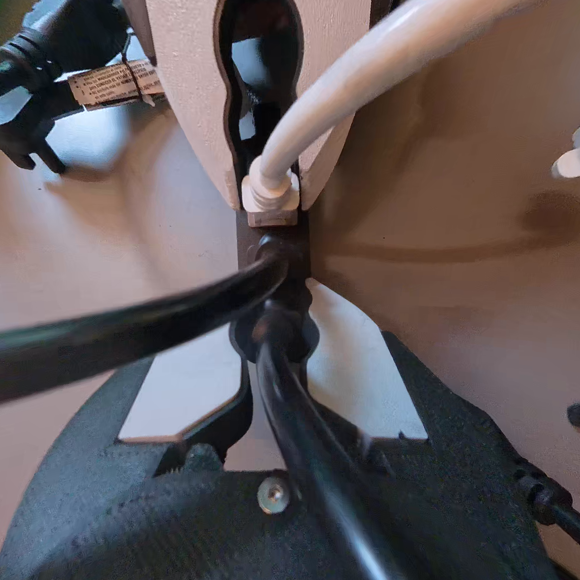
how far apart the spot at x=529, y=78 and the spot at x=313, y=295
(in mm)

I get 194 mm.

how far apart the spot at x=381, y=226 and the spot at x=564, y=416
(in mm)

I get 159 mm.

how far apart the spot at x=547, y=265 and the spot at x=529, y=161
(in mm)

I get 63 mm.

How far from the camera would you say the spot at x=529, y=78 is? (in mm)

181 mm, roughly.

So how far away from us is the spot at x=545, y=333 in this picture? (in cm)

I'd estimate 17.7 cm.

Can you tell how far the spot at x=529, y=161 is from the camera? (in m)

I'd say 0.180 m.

